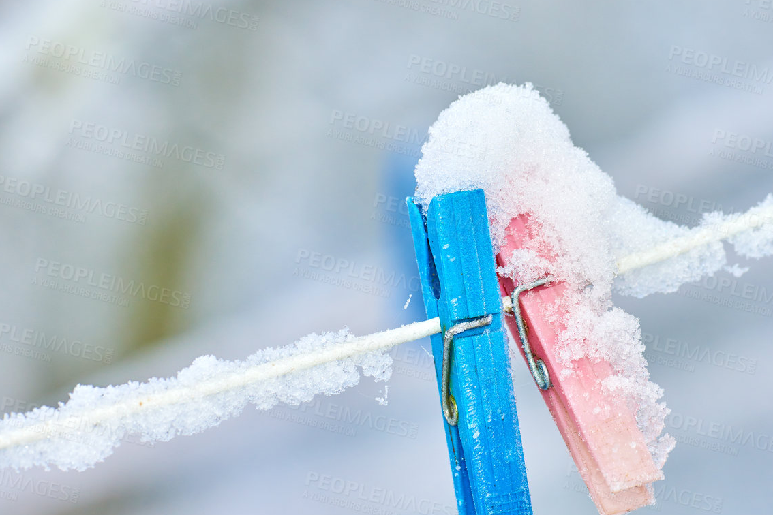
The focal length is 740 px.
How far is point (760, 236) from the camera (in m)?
0.169
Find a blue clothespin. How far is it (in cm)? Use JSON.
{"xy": [476, 377], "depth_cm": 14.3}
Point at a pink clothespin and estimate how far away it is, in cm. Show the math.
Position in the image: (579, 392)
Opposite edges: (508, 226), (635, 507)
Apparent size = √((635 - 508)² + (507 - 226)²) = 308 px
Real size ≈ 6.0 cm
Depth = focal length × real size / apparent size = 740 × 6.0 / 308 = 14.4 cm
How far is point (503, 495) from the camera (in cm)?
14.2
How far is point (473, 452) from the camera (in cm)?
14.2
